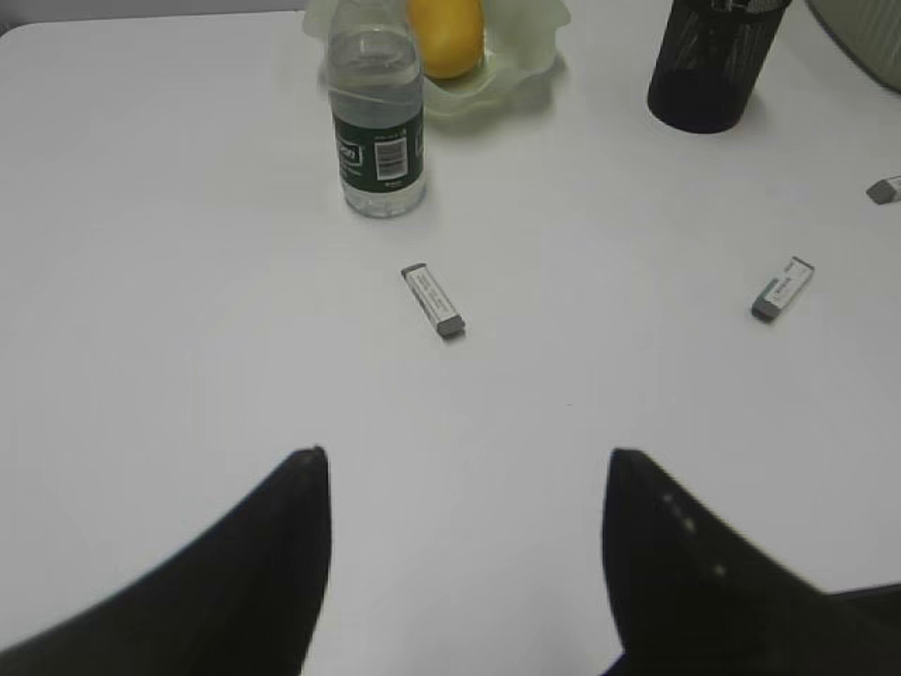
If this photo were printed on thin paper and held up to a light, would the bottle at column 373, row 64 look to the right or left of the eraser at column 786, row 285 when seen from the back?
Right.
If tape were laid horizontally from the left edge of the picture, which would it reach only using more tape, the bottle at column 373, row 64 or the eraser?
The eraser.
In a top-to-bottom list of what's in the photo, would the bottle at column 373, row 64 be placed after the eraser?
No.
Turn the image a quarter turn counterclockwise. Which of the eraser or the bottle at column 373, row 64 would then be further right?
The eraser.
